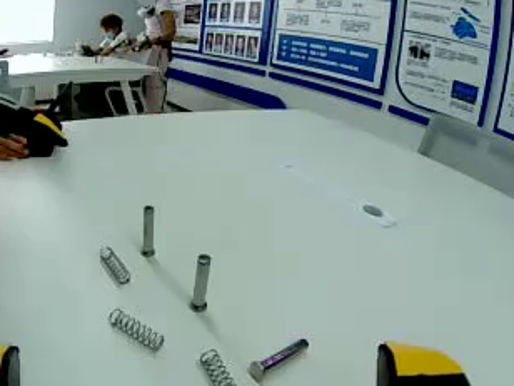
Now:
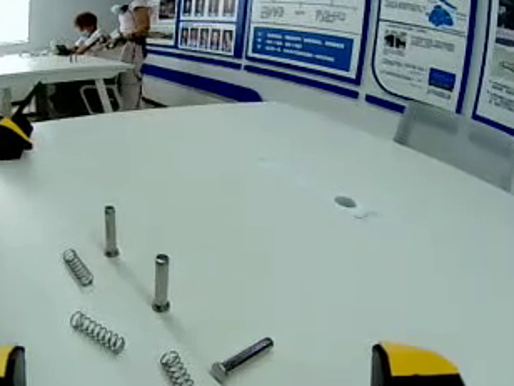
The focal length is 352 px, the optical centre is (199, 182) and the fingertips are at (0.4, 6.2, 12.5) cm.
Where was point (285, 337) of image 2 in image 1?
[317, 336]
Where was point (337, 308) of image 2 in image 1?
[366, 311]
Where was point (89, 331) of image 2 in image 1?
[127, 328]
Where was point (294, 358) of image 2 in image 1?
[327, 358]
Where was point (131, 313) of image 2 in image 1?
[169, 311]
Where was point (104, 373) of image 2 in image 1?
[141, 370]
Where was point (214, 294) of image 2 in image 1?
[250, 295]
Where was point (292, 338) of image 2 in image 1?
[325, 337]
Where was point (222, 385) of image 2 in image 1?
[260, 383]
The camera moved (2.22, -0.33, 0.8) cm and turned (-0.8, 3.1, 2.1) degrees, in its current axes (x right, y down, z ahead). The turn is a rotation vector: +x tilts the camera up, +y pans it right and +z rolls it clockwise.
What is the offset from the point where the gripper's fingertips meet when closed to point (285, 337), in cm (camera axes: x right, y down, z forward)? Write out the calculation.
In image 1: (317, 336)
Lens distortion: too large to triangulate
Depth ≈ 29.0 cm
Right of the camera ≈ 7.7 cm
Down from the camera ≈ 14.0 cm
From the fingertips = (right, down, depth) − fingertips = (7.7, 14.0, 29.0) − (0.4, 6.2, 12.5) = (7.3, 7.8, 16.5) cm
Between the fingers? no
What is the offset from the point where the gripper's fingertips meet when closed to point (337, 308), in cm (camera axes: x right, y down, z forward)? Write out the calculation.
In image 1: (366, 311)
Lens distortion: too large to triangulate
Depth ≈ 32.8 cm
Right of the camera ≈ 14.3 cm
Down from the camera ≈ 13.0 cm
From the fingertips = (right, down, depth) − fingertips = (14.3, 13.0, 32.8) − (0.4, 6.2, 12.5) = (13.9, 6.8, 20.3) cm
Between the fingers? no
